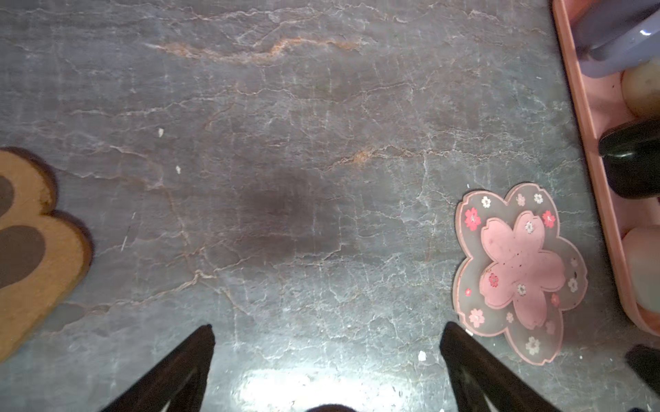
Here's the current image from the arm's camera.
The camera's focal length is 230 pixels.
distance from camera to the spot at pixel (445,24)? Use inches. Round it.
Approximately 9 in.
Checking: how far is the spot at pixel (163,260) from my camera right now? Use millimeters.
Roughly 160 mm from the viewpoint.
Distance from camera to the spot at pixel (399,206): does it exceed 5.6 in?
Yes.
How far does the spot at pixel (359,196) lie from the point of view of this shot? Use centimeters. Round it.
The camera is 20 cm from the spot at pixel (359,196).
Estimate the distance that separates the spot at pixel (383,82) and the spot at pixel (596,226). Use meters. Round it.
Around 0.27 m, point to point.
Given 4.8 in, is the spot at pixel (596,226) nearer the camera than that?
No.
